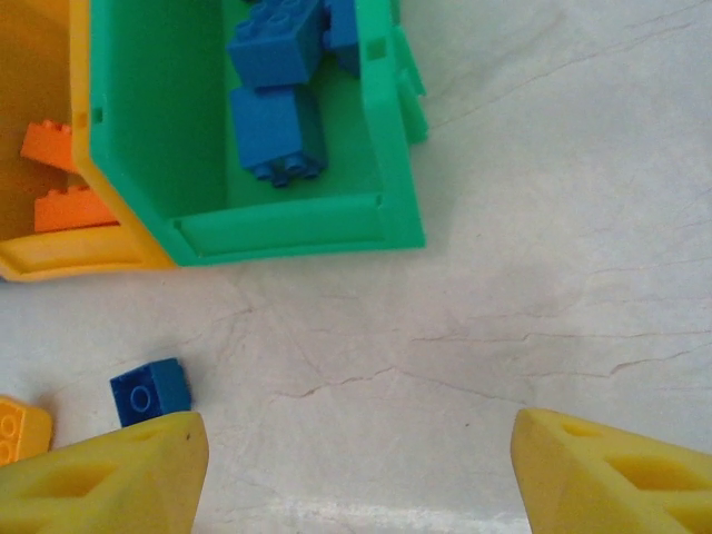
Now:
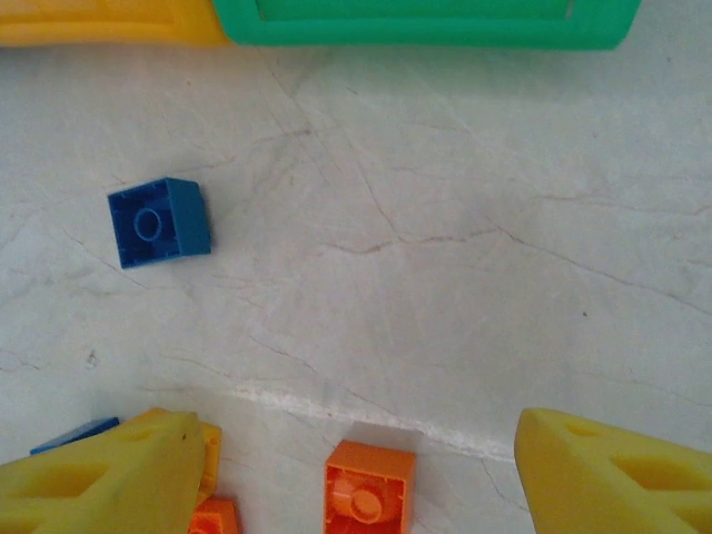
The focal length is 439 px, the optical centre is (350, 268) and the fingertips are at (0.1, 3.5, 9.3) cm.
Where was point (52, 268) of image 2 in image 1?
[75, 435]
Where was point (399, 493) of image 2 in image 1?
out of view
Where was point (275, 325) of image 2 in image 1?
[246, 462]
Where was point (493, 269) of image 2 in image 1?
[396, 398]
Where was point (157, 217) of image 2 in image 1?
[146, 392]
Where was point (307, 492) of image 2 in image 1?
out of view
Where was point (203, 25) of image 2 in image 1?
[161, 261]
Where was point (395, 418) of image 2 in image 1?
[347, 529]
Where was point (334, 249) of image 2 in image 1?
[281, 396]
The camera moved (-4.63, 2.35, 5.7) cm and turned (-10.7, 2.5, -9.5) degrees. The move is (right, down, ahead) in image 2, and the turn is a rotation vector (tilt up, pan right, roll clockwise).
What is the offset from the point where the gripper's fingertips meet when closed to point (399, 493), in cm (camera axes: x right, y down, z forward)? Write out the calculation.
Match in image 1: out of view, so can't triangulate
Depth by eye ≈ 16.3 cm
Right of the camera = (x − centre x) × depth / focal length = (399 − 350) × 16.3 / 439 = 1.8 cm
Down from the camera = (y − centre y) × depth / focal length = (493 − 268) × 16.3 / 439 = 8.4 cm
Offset = (right, down, depth) − fingertips = (1.8, 8.4, 16.3) − (0.1, 3.5, 9.3) = (1.7, 4.9, 7.0) cm
Is that point where the fingertips would close? no
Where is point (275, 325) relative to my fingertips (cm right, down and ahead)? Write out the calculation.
Match in image 1: (246, 462)
Lens distortion: small
Corrected for the turn = (246, 462) rotated by (10.7, -2.5, 9.5) degrees = (209, 353)
Parallax in x = 209 − 275 = -66 px
Pixels from centre = 209 − 350 = -141 px
Depth = (focal length × move right − pixels from centre × move ahead) / parallax = (439 × (-4.63) − (-141) × 5.7) / (-66) = (-2032.57 − (-803.7)) / (-66) = -1228.87 / (-66) = 18.6 cm
Right of the camera = (x − centre x) × depth / focal length = (275 − 350) × 18.6 / 439 = -3.2 cm
Down from the camera = (y − centre y) × depth / focal length = (325 − 268) × 18.6 / 439 = 2.4 cm
Offset = (right, down, depth) − fingertips = (-3.2, 2.4, 18.6) − (0.1, 3.5, 9.3) = (-3.3, -1.1, 9.3) cm
Is that point where the fingertips would close? no
